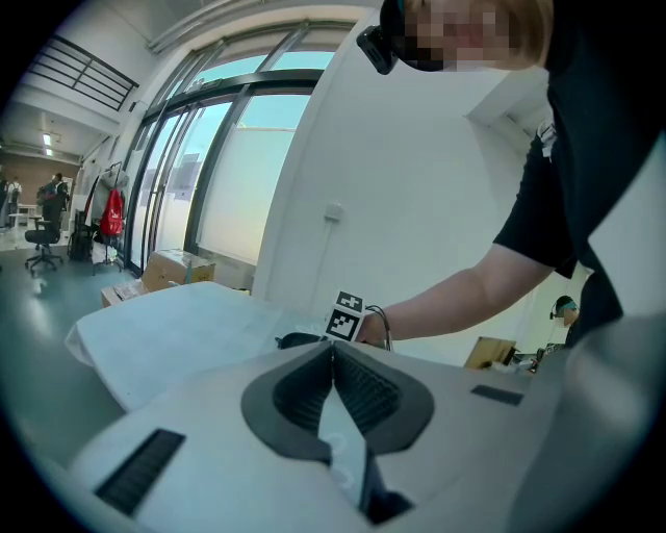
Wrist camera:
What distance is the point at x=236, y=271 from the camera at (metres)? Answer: 1.48m
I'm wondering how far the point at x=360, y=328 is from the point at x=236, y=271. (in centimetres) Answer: 157cm
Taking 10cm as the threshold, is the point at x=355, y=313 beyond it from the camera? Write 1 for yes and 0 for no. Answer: 1
